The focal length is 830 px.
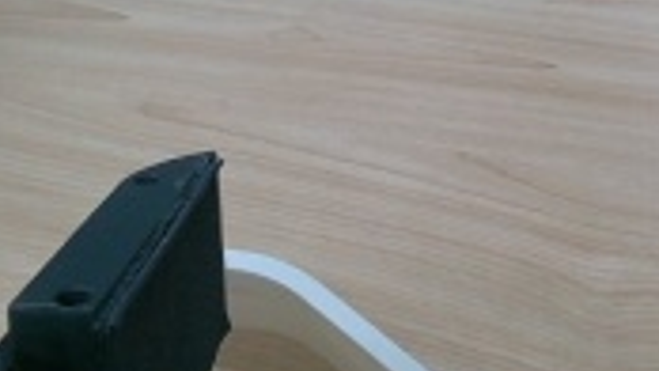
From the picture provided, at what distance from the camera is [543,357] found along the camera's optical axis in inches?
8.39

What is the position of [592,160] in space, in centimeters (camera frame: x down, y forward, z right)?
(-0.8, 26.4, 8.7)

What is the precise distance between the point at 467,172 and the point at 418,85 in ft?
0.17

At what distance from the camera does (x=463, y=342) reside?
0.22m

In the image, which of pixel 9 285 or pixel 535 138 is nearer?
pixel 9 285

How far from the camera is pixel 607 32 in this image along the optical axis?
0.32 metres

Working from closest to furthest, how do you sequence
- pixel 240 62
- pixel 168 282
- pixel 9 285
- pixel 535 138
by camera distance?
pixel 168 282
pixel 9 285
pixel 535 138
pixel 240 62

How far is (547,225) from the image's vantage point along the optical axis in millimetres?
246

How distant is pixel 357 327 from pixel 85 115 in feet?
0.51

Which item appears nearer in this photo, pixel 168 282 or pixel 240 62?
pixel 168 282

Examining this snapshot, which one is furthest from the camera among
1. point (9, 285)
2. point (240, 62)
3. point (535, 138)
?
point (240, 62)

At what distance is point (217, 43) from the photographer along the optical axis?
0.33 meters

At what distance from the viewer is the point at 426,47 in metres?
0.32

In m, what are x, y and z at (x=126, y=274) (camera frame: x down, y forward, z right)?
(0.008, 0.077, -0.018)

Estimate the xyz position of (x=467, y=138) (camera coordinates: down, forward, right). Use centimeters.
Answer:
(-1.6, 27.7, 4.8)

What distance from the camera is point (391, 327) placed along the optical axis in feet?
0.74

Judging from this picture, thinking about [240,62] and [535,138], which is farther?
[240,62]

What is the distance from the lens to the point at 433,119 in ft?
0.94

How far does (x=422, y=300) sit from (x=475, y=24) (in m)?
0.14

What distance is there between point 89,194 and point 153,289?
202 mm

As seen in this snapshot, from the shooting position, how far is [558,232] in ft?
0.80

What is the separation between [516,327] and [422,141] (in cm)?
8.0
